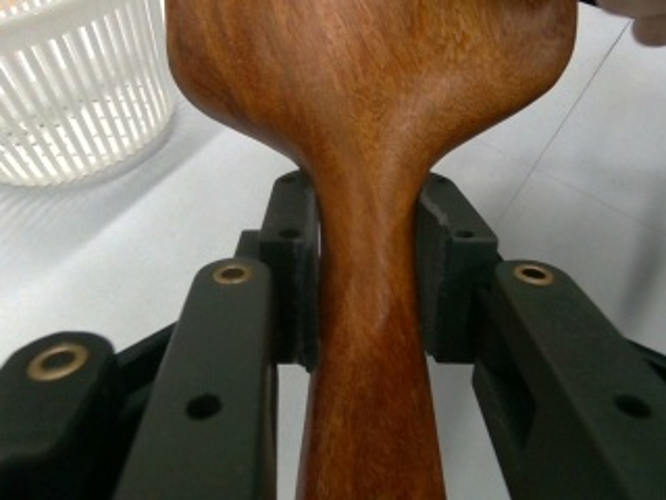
Query: How far does the surface at <352, 453> lie from the point of view of this shot in cm?
Result: 8.2
Query: For the log: distance between the surface at <352, 453> and the surface at <346, 123> in cm?
Result: 6.3
Query: In this image, which is closer: the surface at <240, 296> or the surface at <558, 113>?
Result: surface at <240, 296>
Query: Measure the surface at <240, 296> to the surface at <558, 113>, straight line. Give it in cm.
Result: 32.2
Query: Give me the range from the camera to the surface at <562, 253>. Give it in cm.
Result: 24.9
